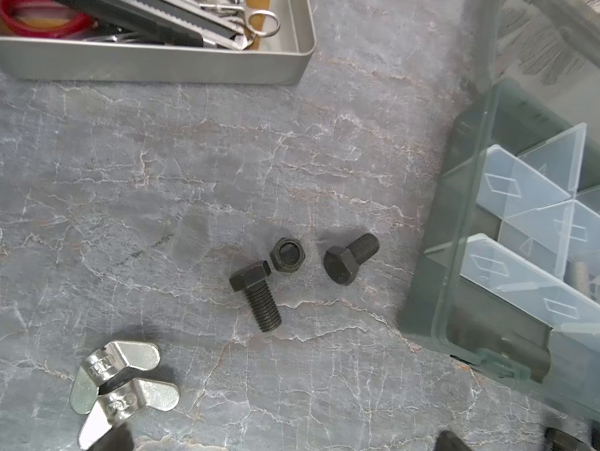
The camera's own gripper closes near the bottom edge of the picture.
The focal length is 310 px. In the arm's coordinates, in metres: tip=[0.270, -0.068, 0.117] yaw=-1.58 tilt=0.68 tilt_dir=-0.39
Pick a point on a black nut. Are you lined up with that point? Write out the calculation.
Black nut: at (286, 253)
Where the gripper would land, going straight down: (227, 379)
Offset right in the picture ≈ 0.037 m
Offset up in the picture ≈ 0.076 m
Picture right, in the arm's axes = (cos(yaw), sin(yaw)) = (cos(-1.58), sin(-1.58)) = (-0.009, -1.000)
Picture up, in the arm's axes = (-sin(yaw), cos(yaw)) = (1.000, -0.009)
Move = offset right × picture right + offset up × picture up = 0.037 × (-0.009, -1.000) + 0.076 × (1.000, -0.009) = (0.076, -0.038) m
Target = tip + move = (0.270, -0.068) + (0.076, -0.038) = (0.346, -0.106) m
Length of the move = √(0.076² + (-0.038)²) = 0.085 m
Lined up (within 0.02 m)? 0.085 ≥ 0.02, so no
